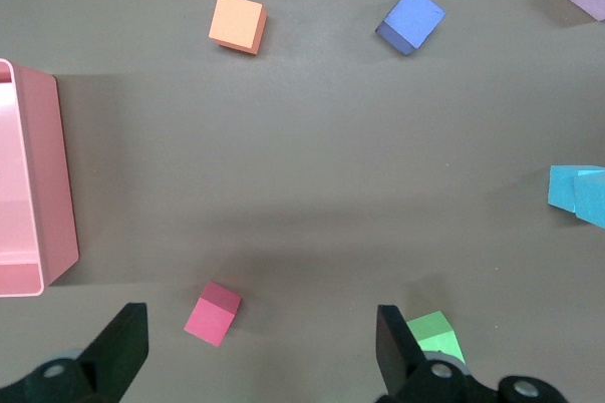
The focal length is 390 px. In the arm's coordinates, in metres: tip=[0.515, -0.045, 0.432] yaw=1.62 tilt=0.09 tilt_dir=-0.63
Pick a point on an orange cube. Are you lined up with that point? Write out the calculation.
Orange cube: pixel (239, 17)
Spot straight below the gripper: (297, 163)
Gap right in the picture ≈ -0.070 m
Gap up in the picture ≈ 0.203 m
Picture right, in the arm's axes = (cos(yaw), sin(yaw)) = (cos(1.62), sin(1.62)) = (-0.049, 0.999)
Picture up, in the arm's axes = (-sin(yaw), cos(yaw)) = (-0.999, -0.049)
Move = gap right * picture right + gap up * picture up = -0.070 * (-0.049, 0.999) + 0.203 * (-0.999, -0.049) = (-0.199, -0.080) m
Target = tip + move = (0.515, -0.045) + (-0.199, -0.080) = (0.316, -0.125) m
Length of the move = sqrt((-0.199)^2 + (-0.080)^2) = 0.214 m
Lined up (within 0.02 m)? 0.214 >= 0.02, so no
